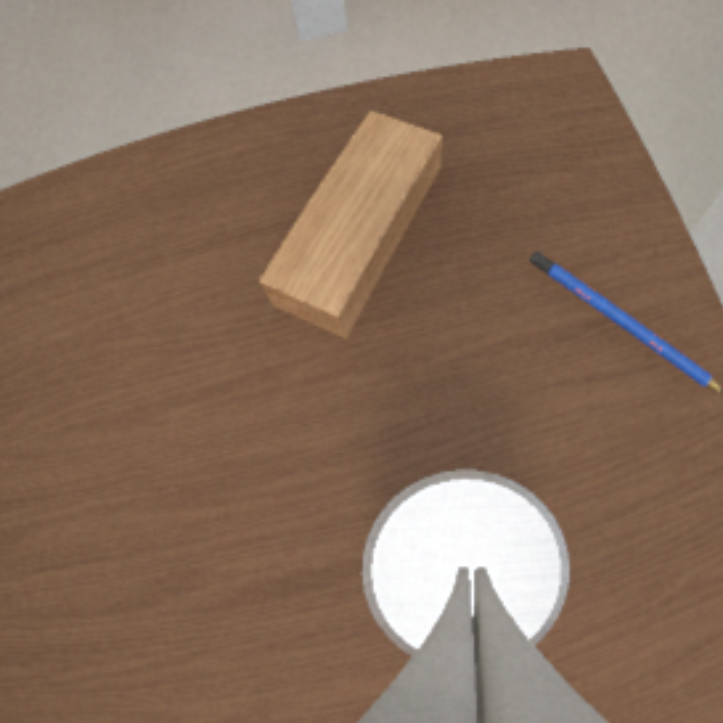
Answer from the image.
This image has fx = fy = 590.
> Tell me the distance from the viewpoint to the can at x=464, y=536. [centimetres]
20 cm.
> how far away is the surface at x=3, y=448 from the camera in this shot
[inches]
14 in.
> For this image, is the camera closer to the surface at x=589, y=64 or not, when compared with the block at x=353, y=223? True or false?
False.
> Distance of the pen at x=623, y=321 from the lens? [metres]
0.32 m.
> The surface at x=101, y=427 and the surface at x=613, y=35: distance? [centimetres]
162 cm.
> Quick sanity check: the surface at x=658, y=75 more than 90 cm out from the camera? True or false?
True.
